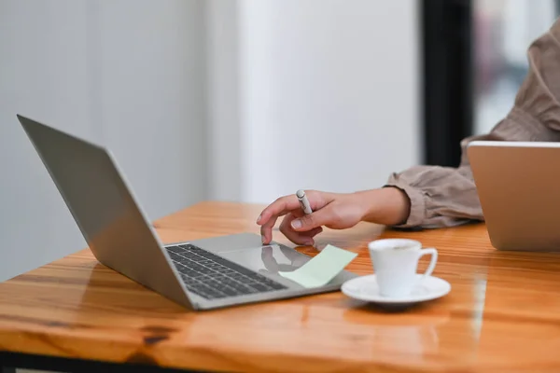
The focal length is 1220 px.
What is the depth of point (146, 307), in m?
1.283
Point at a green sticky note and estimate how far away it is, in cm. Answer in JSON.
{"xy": [321, 267], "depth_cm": 137.4}
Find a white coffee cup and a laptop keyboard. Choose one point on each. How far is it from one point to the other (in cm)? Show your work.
White coffee cup: at (399, 265), depth ≈ 123.8 cm
Laptop keyboard: at (217, 274), depth ≈ 138.0 cm
Difference across the image ≈ 19.3 cm
Depth difference = 138.0 − 123.8 = 14.2 cm
Distance = √(difference across the image² + depth difference²) = √(19.3² + 14.2²) = 24.0 cm
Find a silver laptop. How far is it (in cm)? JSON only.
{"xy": [144, 247], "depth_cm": 126.7}
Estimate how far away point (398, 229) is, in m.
1.741
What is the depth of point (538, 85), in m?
1.901
